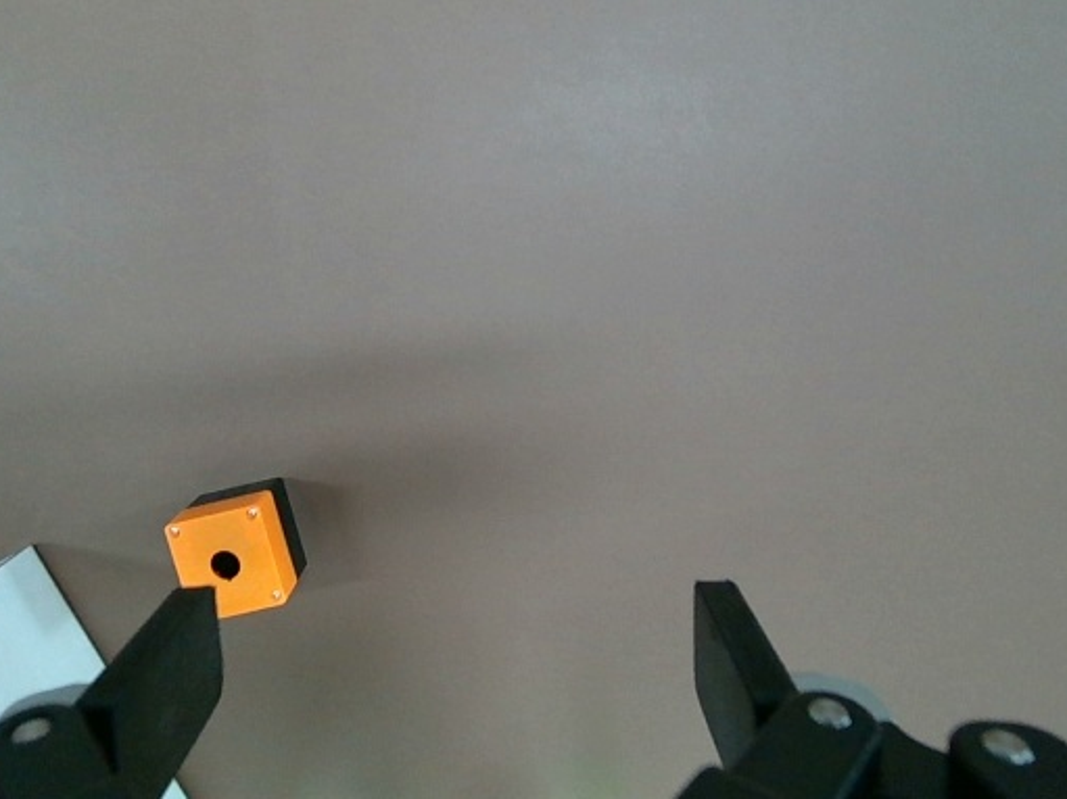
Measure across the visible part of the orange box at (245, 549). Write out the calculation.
True size ≈ 8.8 cm
Endpoints: (177, 568), (298, 535)
Size in pixels = √((298 - 177)² + (568 - 535)²) = 125 px
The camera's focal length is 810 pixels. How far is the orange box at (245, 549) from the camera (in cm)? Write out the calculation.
Distance = focal length × true size / size in pixels = 810 × 8.8 / 125 = 57.0 cm
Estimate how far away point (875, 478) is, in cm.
63.4
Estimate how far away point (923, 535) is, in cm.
63.9
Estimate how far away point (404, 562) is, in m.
0.648
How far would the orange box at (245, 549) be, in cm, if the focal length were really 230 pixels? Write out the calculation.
Distance = focal length × true size / size in pixels = 230 × 8.8 / 125 = 16.2 cm
